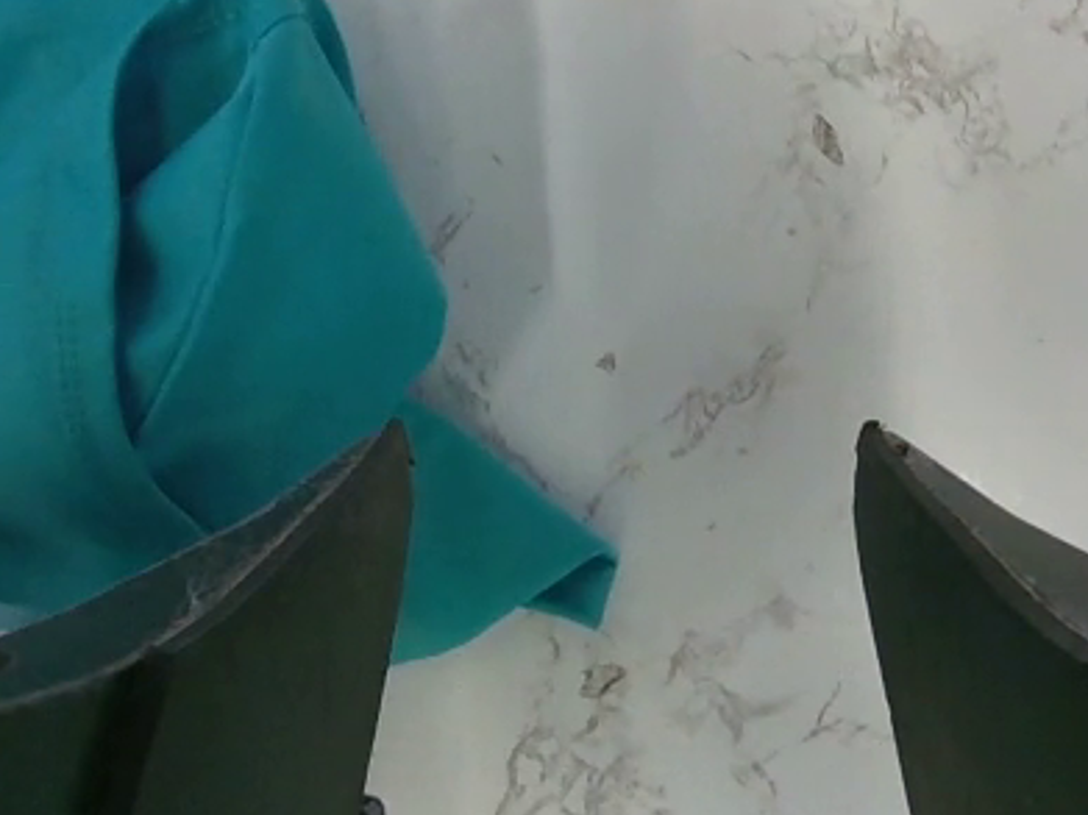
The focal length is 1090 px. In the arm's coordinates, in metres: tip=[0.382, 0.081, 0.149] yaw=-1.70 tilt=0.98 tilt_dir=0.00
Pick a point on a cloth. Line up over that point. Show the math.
Cloth: at (96, 268)
Going straight down, the gripper lands at: (732, 439)
Error right in the image ~ -0.117 m
Error up in the image ~ 0.035 m
Image right, in the arm's axes = (cos(yaw), sin(yaw)) = (cos(-1.70), sin(-1.70)) = (-0.129, -0.992)
Image up, in the arm's axes = (-sin(yaw), cos(yaw)) = (0.992, -0.129)
Move = error right * image right + error up * image up = -0.117 * (-0.129, -0.992) + 0.035 * (0.992, -0.129) = (0.050, 0.112) m
Target = tip + move = (0.382, 0.081) + (0.050, 0.112) = (0.432, 0.193) m
Distance to move = sqrt(0.050**2 + 0.112**2) = 0.123 m
Lined up before moving (within 0.02 m)? 0.123 >= 0.02, so no
